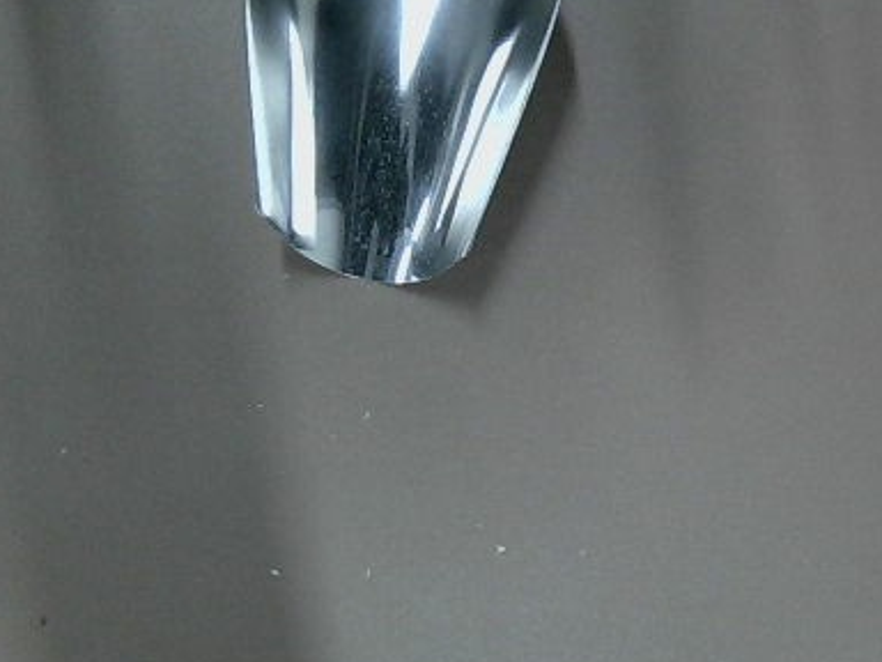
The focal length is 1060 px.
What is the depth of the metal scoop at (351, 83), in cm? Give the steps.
Real size ~ 8.6 cm
Edges: (251, 83), (531, 83)
Size in pixels = 531 - 251 = 280 px
Distance from the camera = focal length * real size / size in pixels = 1060 * 8.6 / 280 = 32.6 cm
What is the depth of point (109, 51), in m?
0.349
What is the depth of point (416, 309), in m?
0.358
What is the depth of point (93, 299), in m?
0.353
